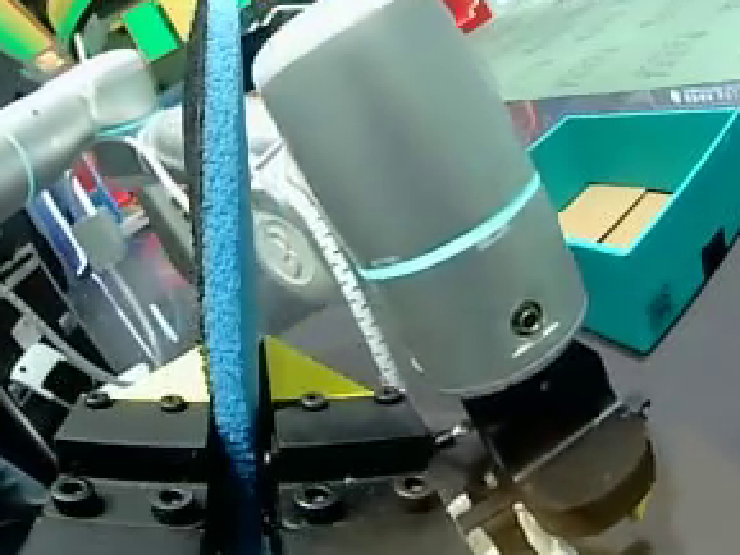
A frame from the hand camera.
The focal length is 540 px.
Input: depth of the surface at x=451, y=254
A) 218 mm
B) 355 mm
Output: A
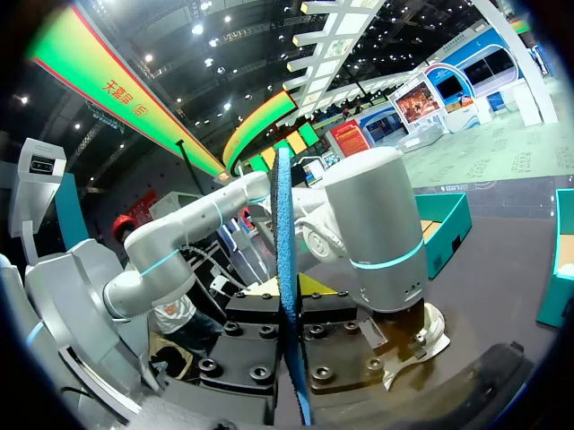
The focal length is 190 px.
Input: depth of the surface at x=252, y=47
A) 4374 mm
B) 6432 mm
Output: A
